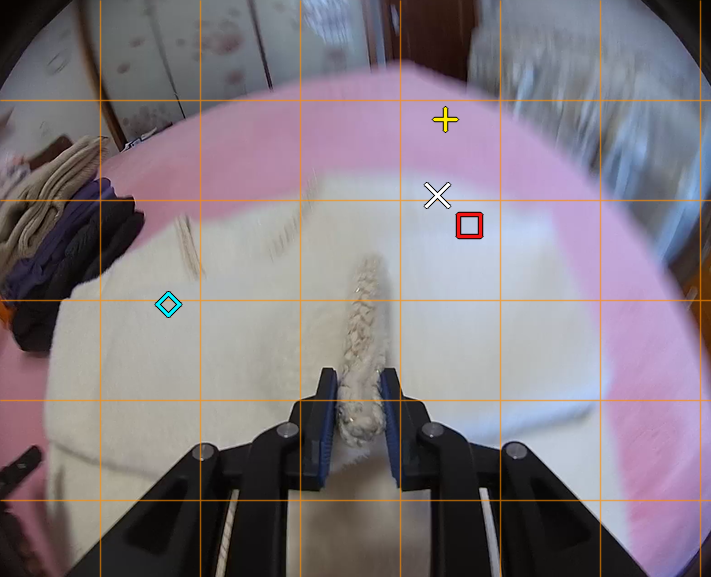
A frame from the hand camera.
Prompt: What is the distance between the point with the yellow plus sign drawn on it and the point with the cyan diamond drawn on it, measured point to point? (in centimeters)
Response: 55.1 centimetres

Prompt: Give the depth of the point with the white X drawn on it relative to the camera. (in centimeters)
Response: 28.6 centimetres

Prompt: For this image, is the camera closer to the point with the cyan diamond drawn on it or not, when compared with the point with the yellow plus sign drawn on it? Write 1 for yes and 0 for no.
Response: 1

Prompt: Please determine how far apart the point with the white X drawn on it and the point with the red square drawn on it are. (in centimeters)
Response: 6.1 centimetres

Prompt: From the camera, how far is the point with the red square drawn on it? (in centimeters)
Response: 24.5 centimetres

